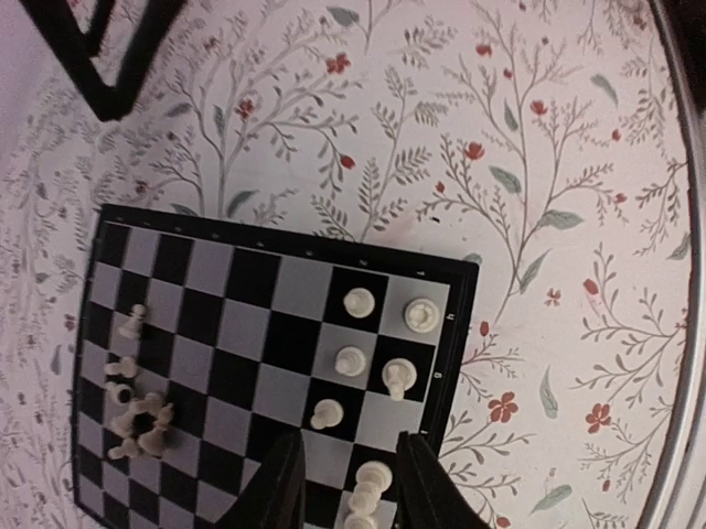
Which lies at the greater depth: pixel x=190, y=335 or pixel x=382, y=516? Answer in a sentence. -> That's pixel x=190, y=335.
Which lies at the greater depth: pixel x=659, y=176 or pixel x=192, y=127? Answer in a sentence. -> That's pixel x=192, y=127.
Which lies at the greater depth: pixel x=373, y=60 or pixel x=143, y=441? Answer in a sentence. -> That's pixel x=373, y=60.
How far does pixel x=276, y=159 lie from the point of view of this shot? Roughly is fine. Answer in a sentence. -> That's 244 millimetres.
How far is pixel x=373, y=60 away from pixel x=382, y=516? Roughly is fine. Tell me briefly. -> About 294 millimetres, straight-line.
How far apart, point to point, are pixel x=192, y=127 and pixel x=276, y=159? Roughly is fine. Tell me briefly. -> Around 85 millimetres, point to point.
Say how far pixel x=143, y=441 is from pixel x=190, y=335. Roughly is fine. Tell me briefly. -> Somewhere around 81 millimetres.
